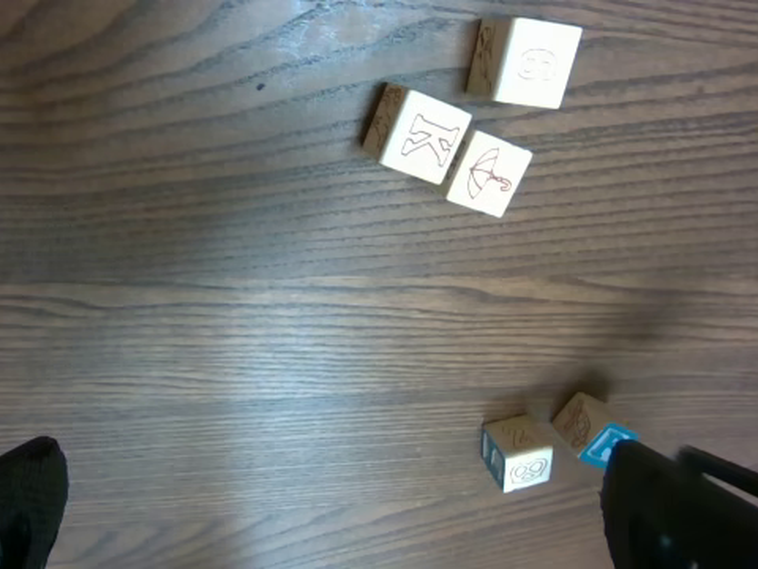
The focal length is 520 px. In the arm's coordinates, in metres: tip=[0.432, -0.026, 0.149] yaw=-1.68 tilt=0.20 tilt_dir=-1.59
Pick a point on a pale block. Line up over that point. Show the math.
Pale block: pixel (414, 136)
Where the gripper would land: (258, 217)
Offset right in the picture: about 0.060 m
Offset up in the picture: about 0.039 m
Picture right, in the arm's axes = (cos(yaw), sin(yaw)) = (cos(-1.68), sin(-1.68)) = (-0.109, -0.994)
Picture up, in the arm's axes = (-sin(yaw), cos(yaw)) = (0.994, -0.109)
Move = offset right * picture right + offset up * picture up = 0.060 * (-0.109, -0.994) + 0.039 * (0.994, -0.109) = (0.032, -0.064) m
Target = tip + move = (0.432, -0.026) + (0.032, -0.064) = (0.464, -0.090) m
Distance to move = sqrt(0.032^2 + (-0.064)^2) = 0.072 m
Lined up before moving (within 0.02 m)? 0.072 >= 0.02, so no
